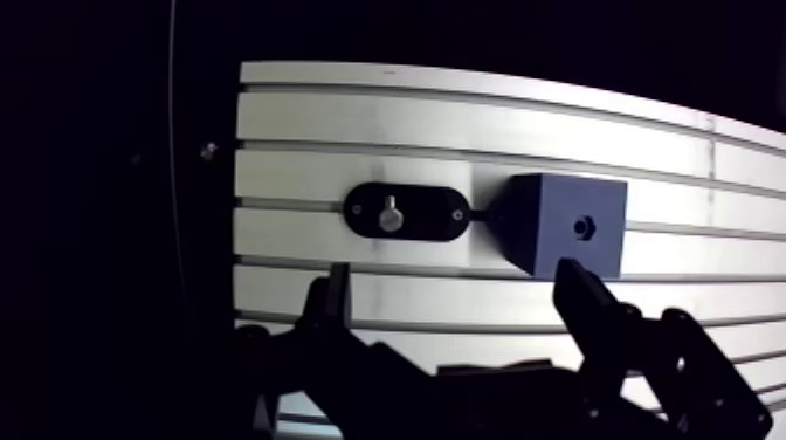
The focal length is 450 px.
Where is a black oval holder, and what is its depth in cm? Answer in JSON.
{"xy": [433, 214], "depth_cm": 36.1}
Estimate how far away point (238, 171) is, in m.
0.37
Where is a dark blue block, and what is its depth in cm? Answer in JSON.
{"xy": [563, 222], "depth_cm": 30.3}
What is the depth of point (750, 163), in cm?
36.5
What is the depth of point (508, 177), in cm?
37.0
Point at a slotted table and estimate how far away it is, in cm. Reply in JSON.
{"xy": [305, 176], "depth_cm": 37.1}
